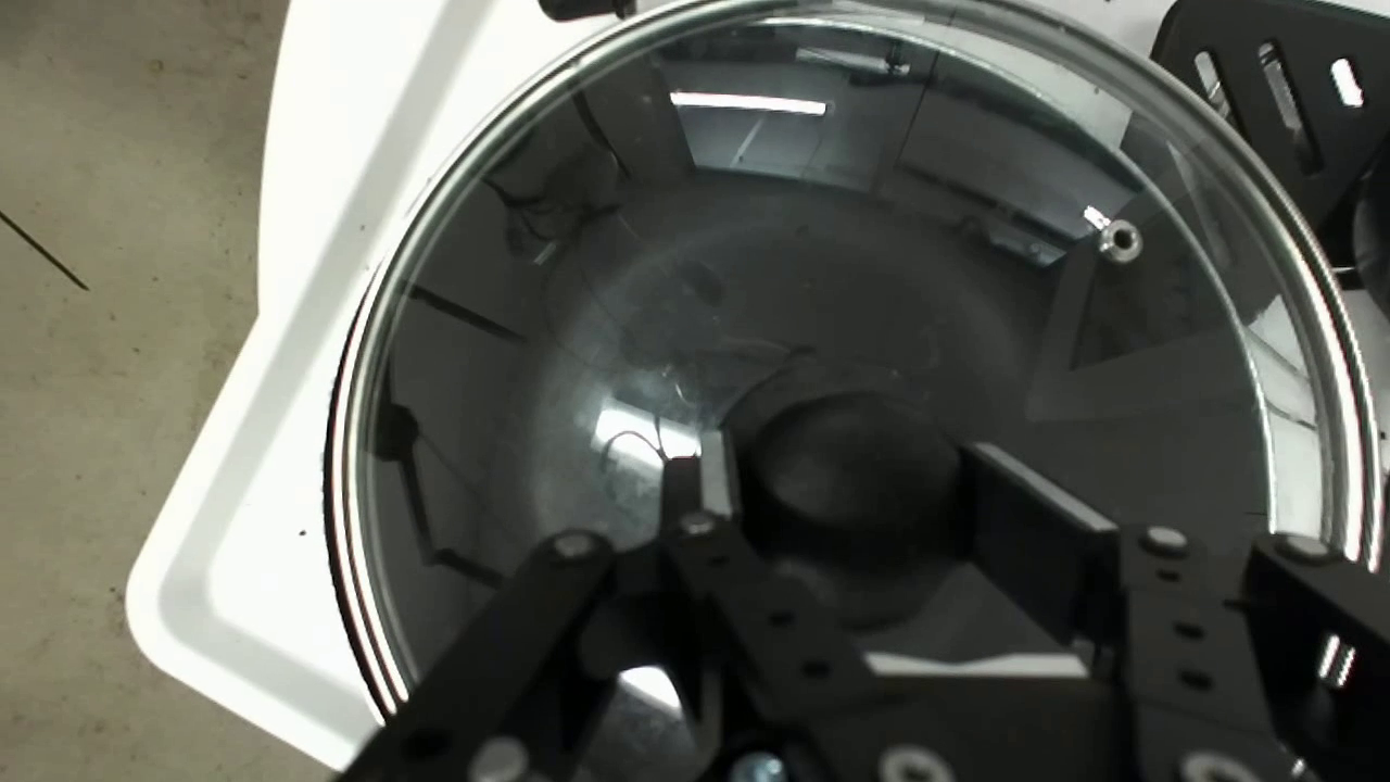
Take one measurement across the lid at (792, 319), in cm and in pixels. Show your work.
Actual span ≈ 24.4 cm
Edge pixels: (338, 387), (1312, 242)
Span in pixels = √((1312 − 338)² + (387 − 242)²) = 985 px
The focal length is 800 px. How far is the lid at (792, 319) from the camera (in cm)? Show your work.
Depth = focal length × actual span / span in pixels = 800 × 24.4 / 985 = 19.8 cm
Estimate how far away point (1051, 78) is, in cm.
19.7
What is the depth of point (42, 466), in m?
1.098
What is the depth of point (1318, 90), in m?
0.258
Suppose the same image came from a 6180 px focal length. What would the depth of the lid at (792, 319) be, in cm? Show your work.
Depth = focal length × actual span / span in pixels = 6180 × 24.4 / 985 = 153.1 cm
